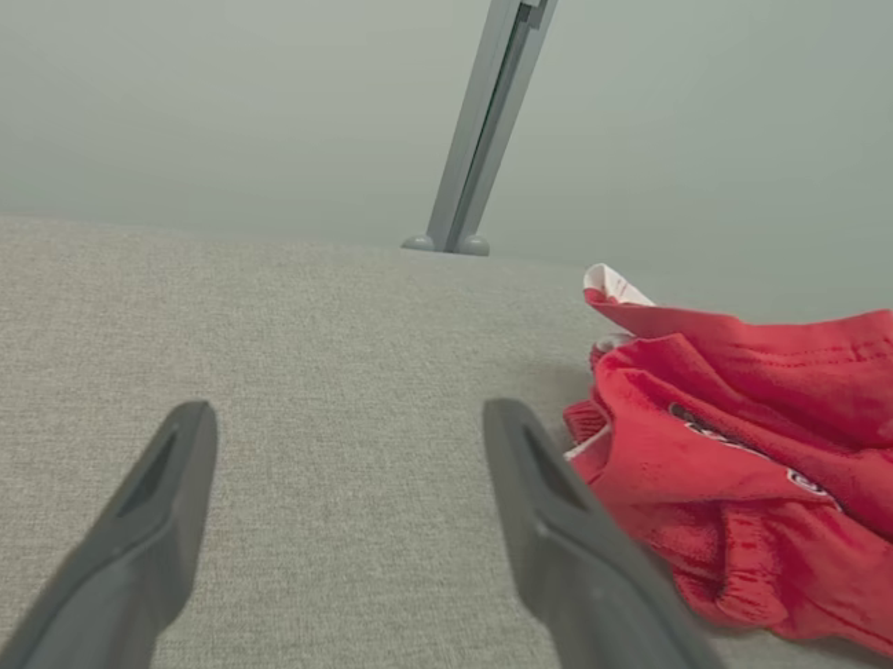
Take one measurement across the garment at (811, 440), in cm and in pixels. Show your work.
Physical span ≈ 12.4 cm
Opposite edges: (781, 635), (830, 322)
Span in pixels = √((830 − 781)² + (635 − 322)²) = 317 px
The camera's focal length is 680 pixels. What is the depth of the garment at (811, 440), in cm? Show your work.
Depth = focal length × physical span ÷ span in pixels = 680 × 12.4 ÷ 317 = 26.6 cm
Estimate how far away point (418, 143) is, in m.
0.699
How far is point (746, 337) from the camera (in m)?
0.262
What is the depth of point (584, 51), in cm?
68.5
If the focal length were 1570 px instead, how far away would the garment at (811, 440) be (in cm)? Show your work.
Depth = focal length × physical span ÷ span in pixels = 1570 × 12.4 ÷ 317 = 61.4 cm
